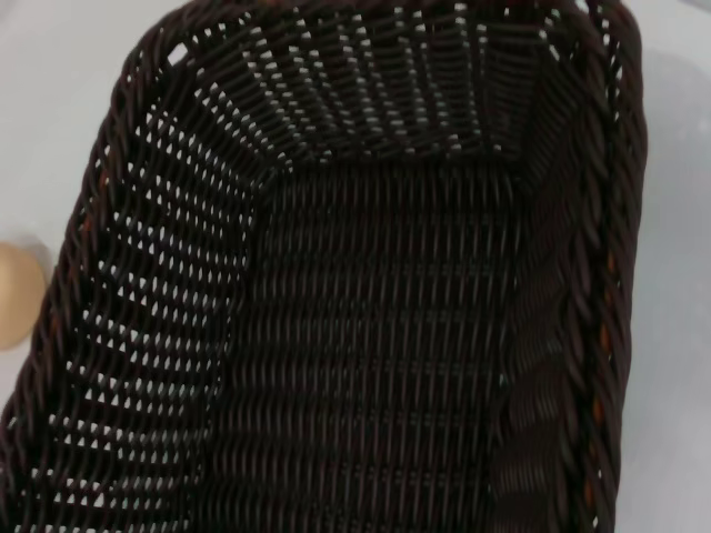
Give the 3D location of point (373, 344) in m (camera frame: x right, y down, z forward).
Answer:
(0.005, 0.035, 0.308)

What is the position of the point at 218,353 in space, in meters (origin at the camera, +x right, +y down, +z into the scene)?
(-0.072, 0.042, 0.333)

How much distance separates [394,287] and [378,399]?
0.05m

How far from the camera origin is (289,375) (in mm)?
320

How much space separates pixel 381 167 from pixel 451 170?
36mm

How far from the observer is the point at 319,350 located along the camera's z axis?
318 mm

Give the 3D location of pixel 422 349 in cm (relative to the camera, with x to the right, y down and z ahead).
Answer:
(2.7, 3.6, 30.0)

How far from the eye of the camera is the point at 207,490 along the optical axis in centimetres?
31.9

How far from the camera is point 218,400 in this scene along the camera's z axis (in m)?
0.33

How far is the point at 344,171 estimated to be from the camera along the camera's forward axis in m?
0.34

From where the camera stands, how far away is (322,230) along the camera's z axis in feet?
1.10

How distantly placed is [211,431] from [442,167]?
16.9 centimetres

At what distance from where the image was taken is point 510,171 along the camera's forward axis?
1.006 ft

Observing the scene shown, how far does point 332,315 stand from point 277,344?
3.2 cm

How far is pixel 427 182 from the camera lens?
1.063ft

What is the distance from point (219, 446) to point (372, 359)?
0.09 m

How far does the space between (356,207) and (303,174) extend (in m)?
0.04

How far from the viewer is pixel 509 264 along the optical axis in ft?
0.97
